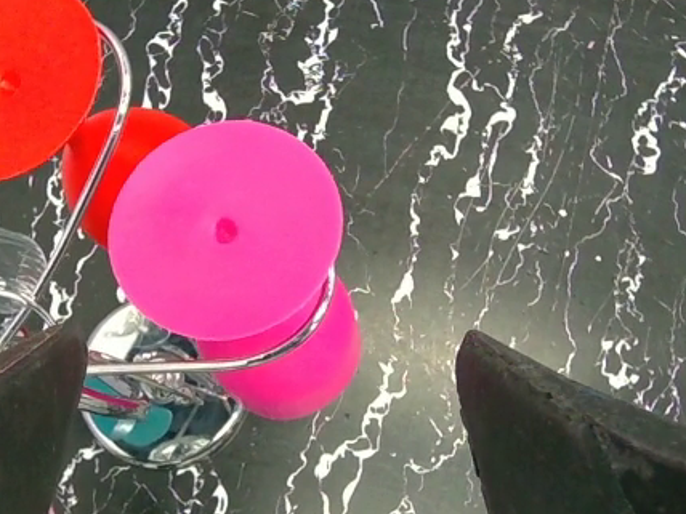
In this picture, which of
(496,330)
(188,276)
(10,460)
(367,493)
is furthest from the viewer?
(496,330)

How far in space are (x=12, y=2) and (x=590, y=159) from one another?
49.9cm

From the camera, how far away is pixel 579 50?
0.600m

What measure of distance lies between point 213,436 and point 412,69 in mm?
367

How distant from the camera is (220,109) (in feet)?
1.852

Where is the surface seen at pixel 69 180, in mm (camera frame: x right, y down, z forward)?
(-121, -34, 268)

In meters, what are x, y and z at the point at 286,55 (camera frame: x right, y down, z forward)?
(-0.053, -0.187, 0.580)

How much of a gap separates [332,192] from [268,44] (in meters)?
0.429

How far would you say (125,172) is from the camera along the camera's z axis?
267mm

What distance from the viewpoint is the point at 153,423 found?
48.6cm

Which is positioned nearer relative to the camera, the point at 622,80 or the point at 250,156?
the point at 250,156

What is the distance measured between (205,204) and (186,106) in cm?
39.4

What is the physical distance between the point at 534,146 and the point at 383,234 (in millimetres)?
158

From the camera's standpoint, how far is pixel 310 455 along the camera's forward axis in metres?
0.511

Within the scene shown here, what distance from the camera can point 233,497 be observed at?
0.500 metres

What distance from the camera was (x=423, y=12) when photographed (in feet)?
1.961

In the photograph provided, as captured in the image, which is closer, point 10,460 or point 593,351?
point 10,460

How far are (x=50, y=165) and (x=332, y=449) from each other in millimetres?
351

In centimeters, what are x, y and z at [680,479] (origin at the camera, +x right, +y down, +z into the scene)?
(3.6, 2.4, 7.0)

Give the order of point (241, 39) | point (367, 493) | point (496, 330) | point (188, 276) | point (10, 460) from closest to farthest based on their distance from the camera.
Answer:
point (10, 460) → point (188, 276) → point (367, 493) → point (496, 330) → point (241, 39)

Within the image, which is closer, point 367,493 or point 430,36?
point 367,493

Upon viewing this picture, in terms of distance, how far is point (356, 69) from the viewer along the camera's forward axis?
1.907 ft

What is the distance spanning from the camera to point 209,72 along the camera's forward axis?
0.570 m
